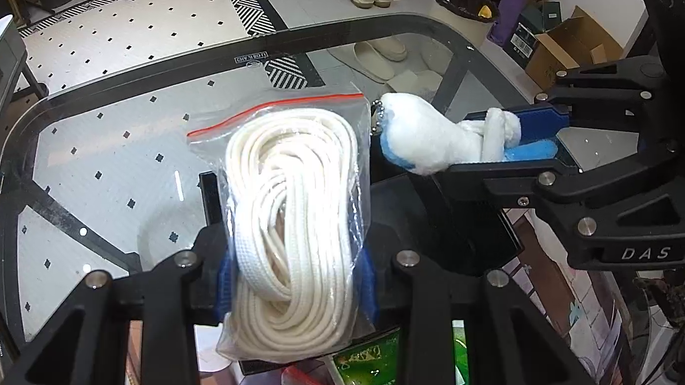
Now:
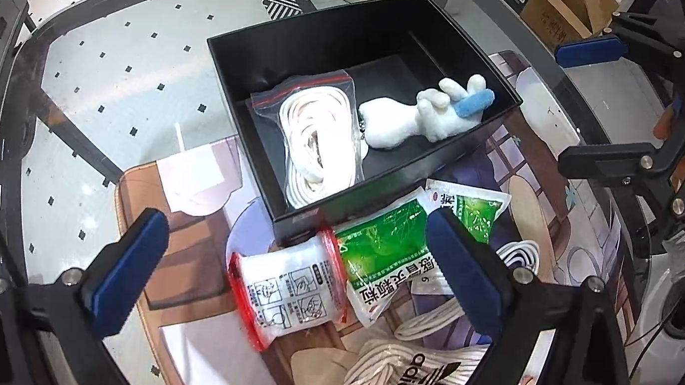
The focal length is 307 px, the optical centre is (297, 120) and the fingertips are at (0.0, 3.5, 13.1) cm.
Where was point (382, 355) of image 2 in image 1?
out of view
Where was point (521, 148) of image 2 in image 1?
[530, 276]
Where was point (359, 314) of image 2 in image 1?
out of view
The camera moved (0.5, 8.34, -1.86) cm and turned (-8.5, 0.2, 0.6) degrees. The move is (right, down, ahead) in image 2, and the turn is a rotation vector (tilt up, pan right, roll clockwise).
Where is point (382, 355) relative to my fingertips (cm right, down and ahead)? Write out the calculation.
In image 1: out of view, so can't triangulate
Depth: about 12.9 cm
Right of the camera: about 4.7 cm
Down from the camera: about 13.1 cm
Offset = (right, down, depth) - fingertips = (4.7, 13.1, 12.9) - (0.0, 3.5, 13.1) = (4.7, 9.6, -0.2) cm
Between the fingers? no
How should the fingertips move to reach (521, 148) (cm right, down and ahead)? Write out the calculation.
In image 1: (530, 276)
Lens distortion: too large to triangulate
Depth: about 22.8 cm
Right of the camera: about 20.6 cm
Down from the camera: about 2.6 cm
Offset = (right, down, depth) - fingertips = (20.6, 2.6, 22.8) - (0.0, 3.5, 13.1) = (20.6, -0.9, 9.7) cm
Between the fingers? no
